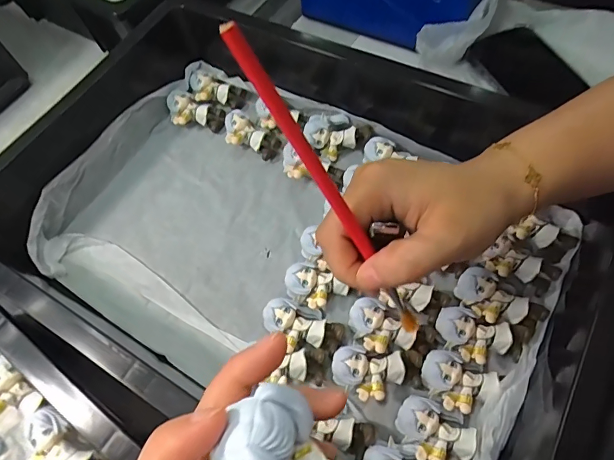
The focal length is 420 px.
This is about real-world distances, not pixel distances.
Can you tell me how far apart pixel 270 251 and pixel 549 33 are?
14.45 inches

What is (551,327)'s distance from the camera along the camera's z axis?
29.8cm

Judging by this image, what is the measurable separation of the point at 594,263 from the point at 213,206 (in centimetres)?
32.2

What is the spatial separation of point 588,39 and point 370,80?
245 mm

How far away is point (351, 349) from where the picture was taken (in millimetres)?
301

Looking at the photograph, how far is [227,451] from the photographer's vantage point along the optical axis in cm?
12.3

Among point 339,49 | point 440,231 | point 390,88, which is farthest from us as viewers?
point 390,88

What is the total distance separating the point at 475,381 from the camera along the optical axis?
0.28 meters

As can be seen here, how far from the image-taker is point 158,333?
13.38 inches

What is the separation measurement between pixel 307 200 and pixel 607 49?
0.36 m

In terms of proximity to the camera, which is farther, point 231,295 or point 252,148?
point 252,148

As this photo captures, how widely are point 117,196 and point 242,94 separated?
0.16m

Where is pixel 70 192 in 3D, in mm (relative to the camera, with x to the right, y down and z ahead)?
(-219, -34, 389)

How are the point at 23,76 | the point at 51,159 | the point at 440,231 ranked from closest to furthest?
the point at 440,231 → the point at 51,159 → the point at 23,76

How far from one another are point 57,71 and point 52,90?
2.8 centimetres

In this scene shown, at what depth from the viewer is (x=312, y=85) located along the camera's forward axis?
430mm

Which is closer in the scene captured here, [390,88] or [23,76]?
[390,88]

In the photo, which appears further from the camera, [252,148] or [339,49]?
[252,148]

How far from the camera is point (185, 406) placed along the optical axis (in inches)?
12.17

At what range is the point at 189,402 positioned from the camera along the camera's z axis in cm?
31.0

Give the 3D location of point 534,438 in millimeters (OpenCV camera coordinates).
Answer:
(145, 133, 268)

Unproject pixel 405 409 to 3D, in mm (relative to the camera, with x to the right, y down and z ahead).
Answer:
(65, 119, 278)

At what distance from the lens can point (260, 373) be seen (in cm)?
14.4
